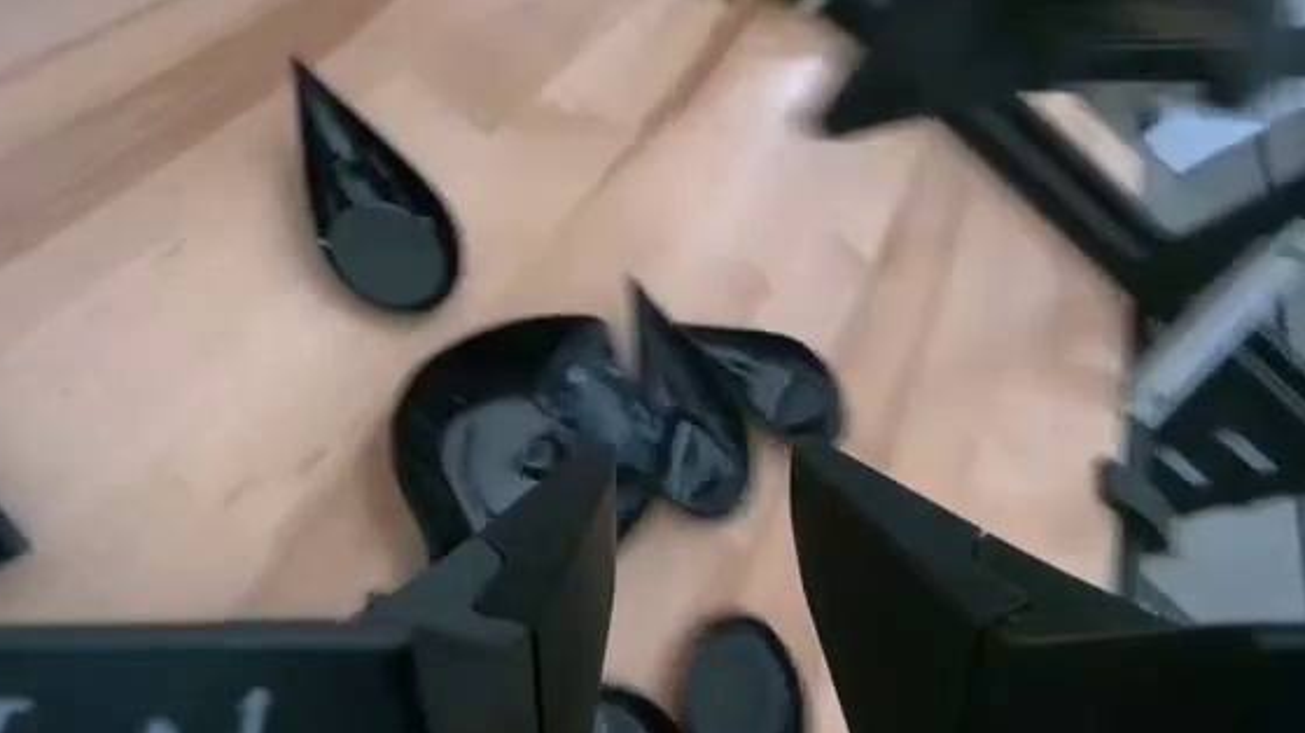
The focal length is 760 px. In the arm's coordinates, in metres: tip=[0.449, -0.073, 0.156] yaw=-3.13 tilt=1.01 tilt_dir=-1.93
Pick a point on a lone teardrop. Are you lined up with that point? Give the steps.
Lone teardrop: pixel (367, 213)
Going straight down, the gripper lands at: (416, 652)
Error right in the picture ≈ -0.044 m
Error up in the picture ≈ 0.140 m
Picture right, in the arm's axes = (cos(yaw), sin(yaw)) = (cos(-3.13), sin(-3.13)) = (-1.000, -0.012)
Picture up, in the arm's axes = (-sin(yaw), cos(yaw)) = (0.012, -1.000)
Move = error right * picture right + error up * picture up = -0.044 * (-1.000, -0.012) + 0.140 * (0.012, -1.000) = (0.046, -0.139) m
Goal = tip + move = (0.449, -0.073) + (0.046, -0.139) = (0.495, -0.212) m
Distance to move = sqrt(0.046^2 + (-0.139)^2) = 0.146 m
Lined up (within 0.02 m)? 0.146 >= 0.02, so no
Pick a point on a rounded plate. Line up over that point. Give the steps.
Rounded plate: pixel (500, 435)
Going straight down, the gripper lands at: (416, 652)
Error right in the picture ≈ 0.010 m
Error up in the picture ≈ 0.062 m
Picture right, in the arm's axes = (cos(yaw), sin(yaw)) = (cos(-3.13), sin(-3.13)) = (-1.000, -0.012)
Picture up, in the arm's axes = (-sin(yaw), cos(yaw)) = (0.012, -1.000)
Move = error right * picture right + error up * picture up = 0.010 * (-1.000, -0.012) + 0.062 * (0.012, -1.000) = (-0.009, -0.062) m
Goal = tip + move = (0.449, -0.073) + (-0.009, -0.062) = (0.440, -0.135) m
Distance to move = sqrt((-0.009)^2 + (-0.062)^2) = 0.063 m
Lined up to begin with (within 0.02 m)? 0.063 >= 0.02, so no
